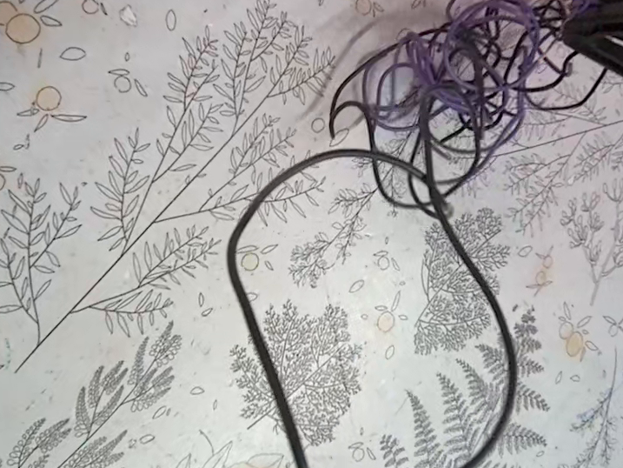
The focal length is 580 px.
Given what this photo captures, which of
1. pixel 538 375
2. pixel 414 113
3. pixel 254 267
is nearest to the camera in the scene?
pixel 254 267

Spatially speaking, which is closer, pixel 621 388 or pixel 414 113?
pixel 414 113

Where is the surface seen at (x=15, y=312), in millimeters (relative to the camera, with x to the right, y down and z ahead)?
(-107, 26, 213)

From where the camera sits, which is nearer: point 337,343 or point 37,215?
point 37,215

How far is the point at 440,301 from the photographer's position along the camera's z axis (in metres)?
0.287

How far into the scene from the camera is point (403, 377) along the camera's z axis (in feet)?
0.929

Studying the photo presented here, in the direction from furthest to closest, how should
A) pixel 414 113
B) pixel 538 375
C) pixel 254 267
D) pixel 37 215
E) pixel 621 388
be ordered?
pixel 621 388 → pixel 538 375 → pixel 414 113 → pixel 254 267 → pixel 37 215

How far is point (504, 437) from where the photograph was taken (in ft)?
1.024

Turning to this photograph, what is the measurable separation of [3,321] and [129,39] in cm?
10.6

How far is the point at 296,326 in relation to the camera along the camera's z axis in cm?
25.8

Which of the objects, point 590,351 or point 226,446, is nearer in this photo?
point 226,446

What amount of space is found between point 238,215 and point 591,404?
0.231 m

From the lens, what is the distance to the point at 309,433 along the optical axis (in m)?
0.266

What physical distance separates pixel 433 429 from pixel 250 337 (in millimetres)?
107

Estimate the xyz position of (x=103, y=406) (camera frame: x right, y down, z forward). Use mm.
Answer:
(-79, 61, 228)

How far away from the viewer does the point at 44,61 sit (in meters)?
0.207

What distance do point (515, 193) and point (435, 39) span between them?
87mm

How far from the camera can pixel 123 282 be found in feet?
0.743

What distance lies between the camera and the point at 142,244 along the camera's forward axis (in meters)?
0.228

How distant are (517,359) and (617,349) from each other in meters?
0.074

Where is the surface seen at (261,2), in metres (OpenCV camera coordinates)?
(-0.021, -0.091, 0.237)

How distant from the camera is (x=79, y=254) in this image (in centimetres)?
21.9

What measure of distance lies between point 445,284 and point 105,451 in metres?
0.164
